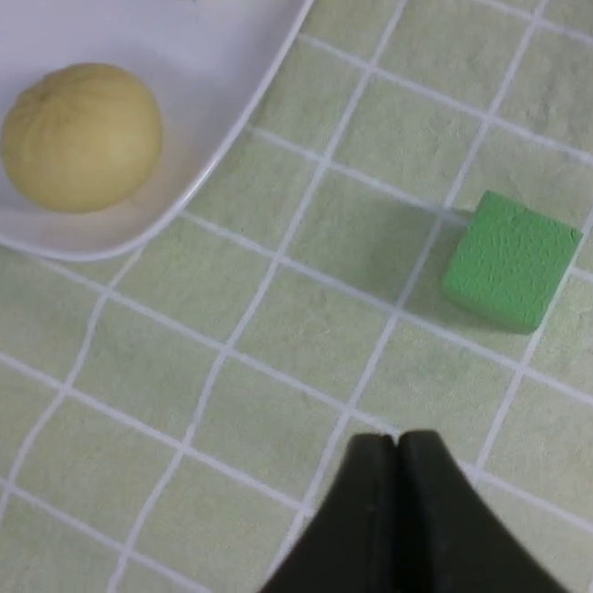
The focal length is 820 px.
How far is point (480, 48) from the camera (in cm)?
31.2
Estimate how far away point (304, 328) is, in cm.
29.9
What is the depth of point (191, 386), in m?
0.298
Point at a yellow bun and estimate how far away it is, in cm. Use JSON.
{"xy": [81, 136], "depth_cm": 27.1}
